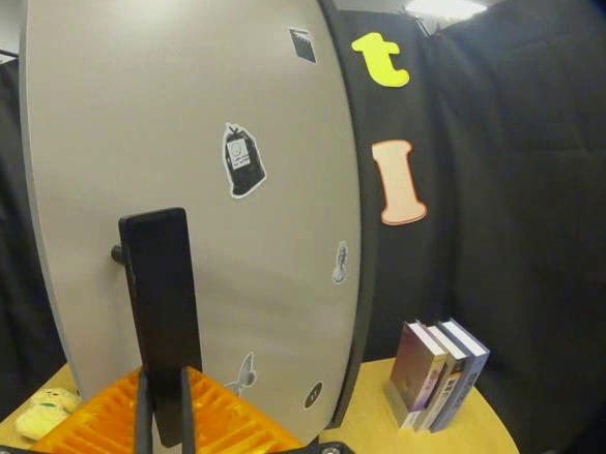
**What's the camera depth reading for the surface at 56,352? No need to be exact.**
36 inches.

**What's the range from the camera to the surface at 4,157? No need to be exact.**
33 inches.

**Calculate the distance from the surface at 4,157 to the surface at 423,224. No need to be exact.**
57 inches.

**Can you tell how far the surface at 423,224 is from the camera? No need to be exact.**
39 inches.

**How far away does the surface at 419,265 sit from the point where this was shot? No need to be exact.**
39 inches.

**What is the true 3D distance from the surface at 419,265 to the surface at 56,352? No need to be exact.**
51 inches.

